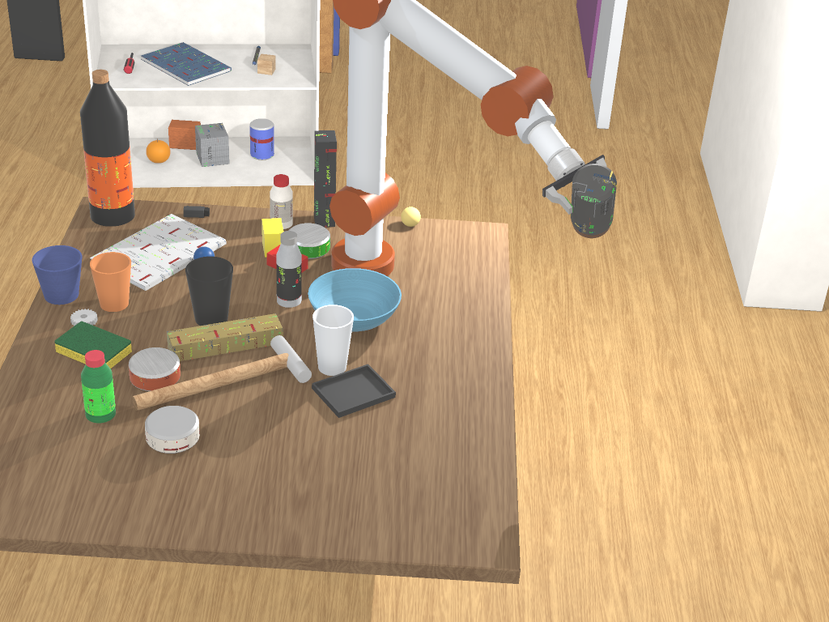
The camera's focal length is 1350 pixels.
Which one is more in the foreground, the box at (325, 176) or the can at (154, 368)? the can
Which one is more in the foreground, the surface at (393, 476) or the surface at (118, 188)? the surface at (393, 476)
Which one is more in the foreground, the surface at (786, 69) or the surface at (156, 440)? the surface at (156, 440)
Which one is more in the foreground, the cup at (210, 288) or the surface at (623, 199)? the cup at (210, 288)
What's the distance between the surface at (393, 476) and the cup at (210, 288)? 0.50 m
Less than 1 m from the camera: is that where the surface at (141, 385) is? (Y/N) N
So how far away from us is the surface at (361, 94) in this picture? 2.37 m
